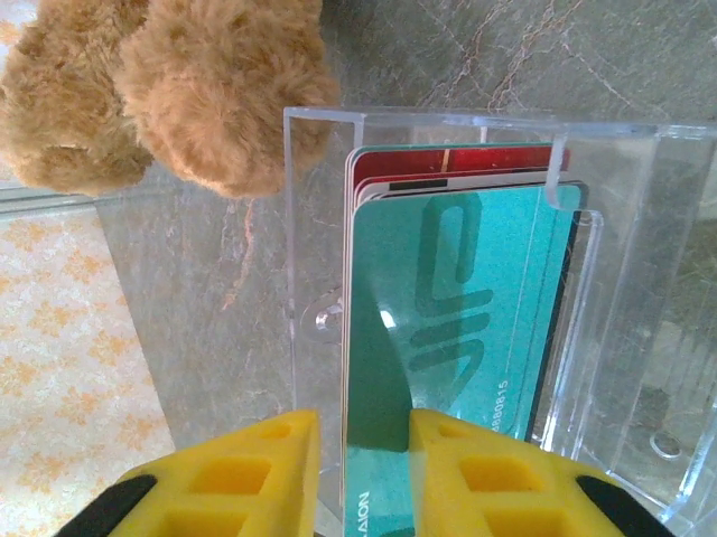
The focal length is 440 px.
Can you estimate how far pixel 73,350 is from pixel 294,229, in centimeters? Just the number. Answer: 60.2
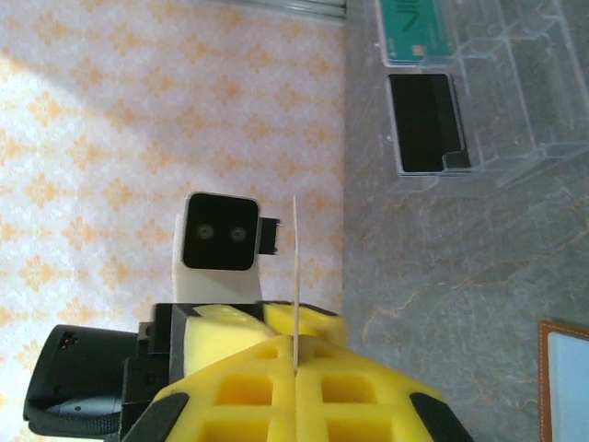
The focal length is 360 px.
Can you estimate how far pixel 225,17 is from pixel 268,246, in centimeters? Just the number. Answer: 65.0
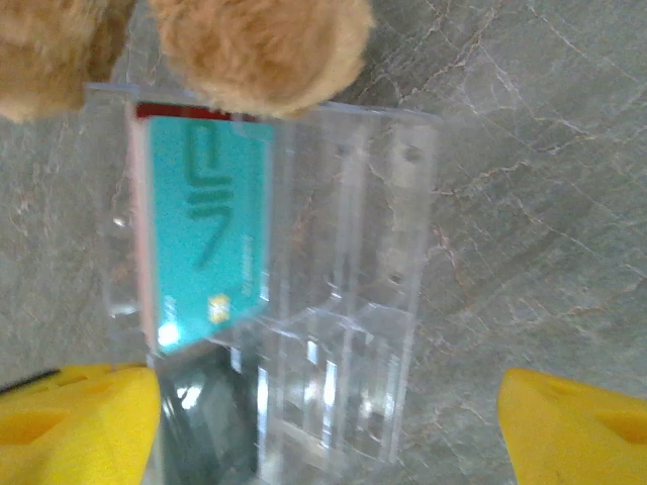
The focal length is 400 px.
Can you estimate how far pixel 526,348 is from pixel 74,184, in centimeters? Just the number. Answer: 33.2
